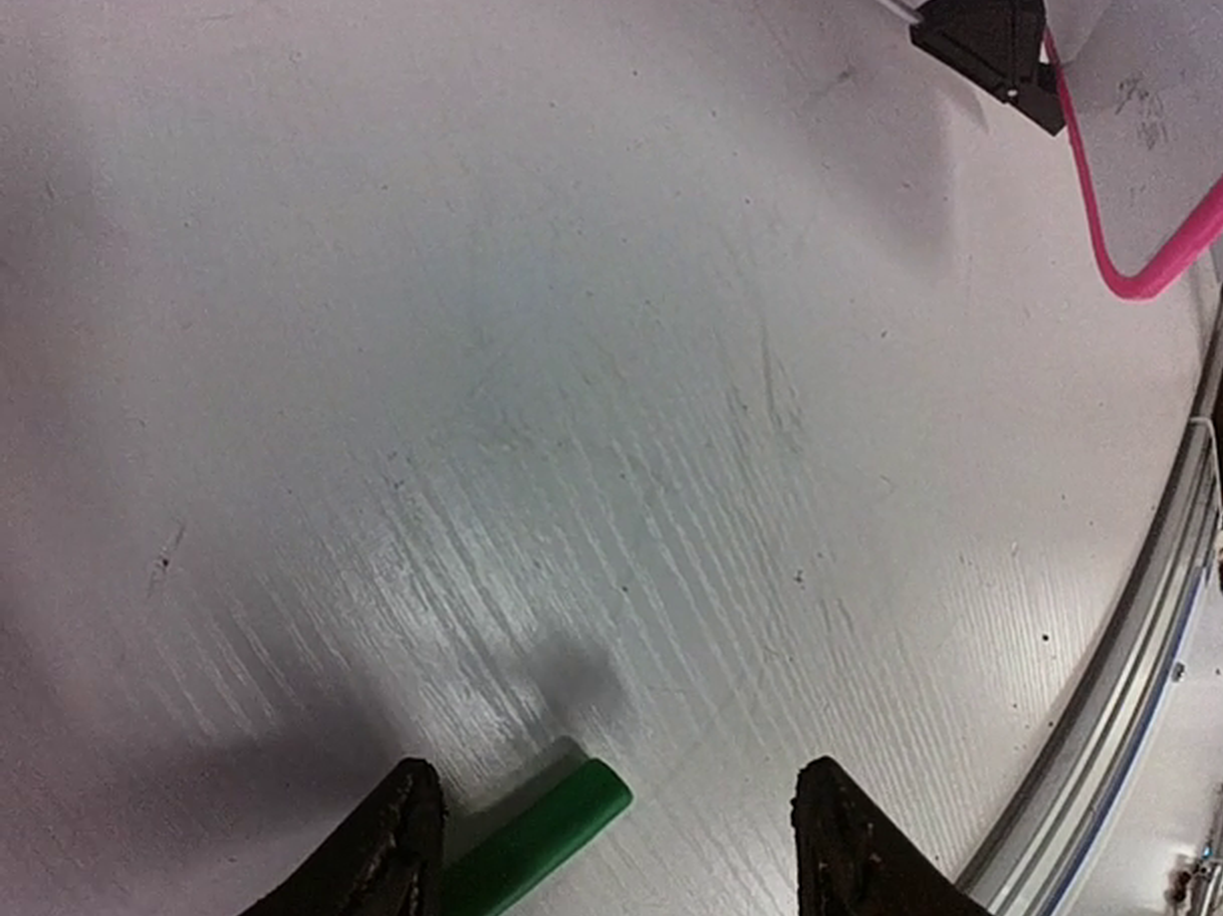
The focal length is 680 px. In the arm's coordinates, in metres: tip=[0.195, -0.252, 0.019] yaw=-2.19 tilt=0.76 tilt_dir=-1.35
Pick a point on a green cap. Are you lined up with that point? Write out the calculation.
Green cap: pixel (533, 846)
Spot straight below the gripper: (559, 745)
Gap right in the picture ≈ -0.008 m
Gap up in the picture ≈ -0.016 m
Picture right, in the arm's axes = (cos(yaw), sin(yaw)) = (cos(-2.19), sin(-2.19)) = (-0.580, -0.814)
Picture up, in the arm's axes = (-sin(yaw), cos(yaw)) = (0.814, -0.580)
Move = gap right × picture right + gap up × picture up = -0.008 × (-0.580, -0.814) + (-0.016) × (0.814, -0.580) = (-0.008, 0.016) m
Target = tip + move = (0.195, -0.252) + (-0.008, 0.016) = (0.187, -0.236) m
Distance to move = √((-0.008)² + 0.016²) = 0.018 m
Lined up (within 0.02 m)? 0.018 < 0.02, so yes
